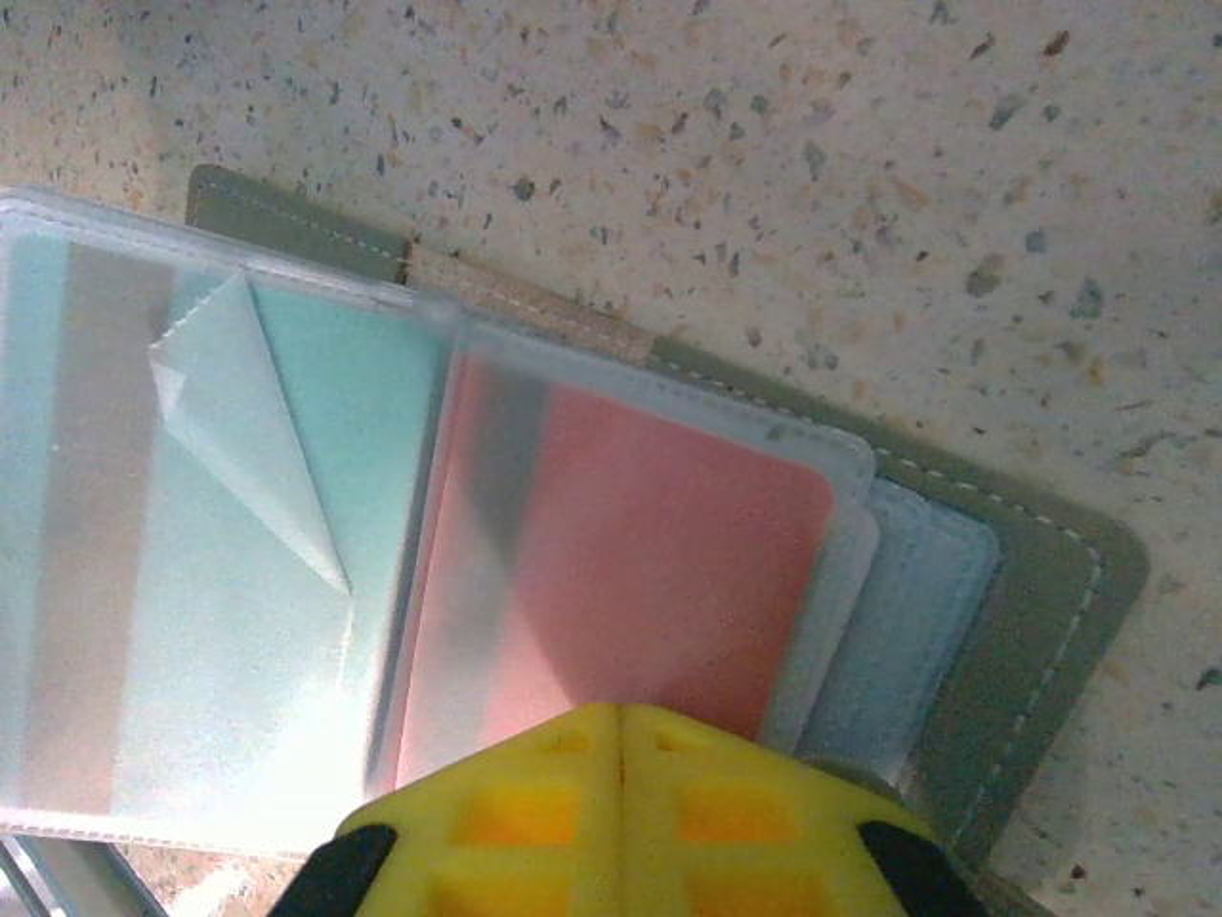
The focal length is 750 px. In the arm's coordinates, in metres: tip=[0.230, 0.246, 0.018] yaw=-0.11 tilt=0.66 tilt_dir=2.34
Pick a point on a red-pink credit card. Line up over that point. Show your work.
Red-pink credit card: at (650, 575)
Where the gripper would land: (665, 715)
Offset right in the picture ≈ 0.005 m
Offset up in the picture ≈ 0.022 m
Picture right, in the arm's axes = (cos(yaw), sin(yaw)) = (cos(-0.11), sin(-0.11)) = (0.994, -0.110)
Picture up, in the arm's axes = (-sin(yaw), cos(yaw)) = (0.110, 0.994)
Move = offset right × picture right + offset up × picture up = 0.005 × (0.994, -0.110) + 0.022 × (0.110, 0.994) = (0.007, 0.021) m
Goal = tip + move = (0.230, 0.246) + (0.007, 0.021) = (0.237, 0.267) m
Distance to move = √(0.007² + 0.021²) = 0.022 m
Lined up before the move (within 0.02 m)? 0.022 ≥ 0.02, so no
